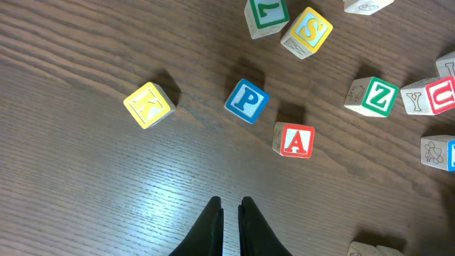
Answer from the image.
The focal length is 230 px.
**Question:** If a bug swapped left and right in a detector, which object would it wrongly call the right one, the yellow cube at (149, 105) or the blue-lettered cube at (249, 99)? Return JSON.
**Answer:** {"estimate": "the yellow cube"}

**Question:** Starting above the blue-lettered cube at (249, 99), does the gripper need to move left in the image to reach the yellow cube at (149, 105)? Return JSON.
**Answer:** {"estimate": "yes"}

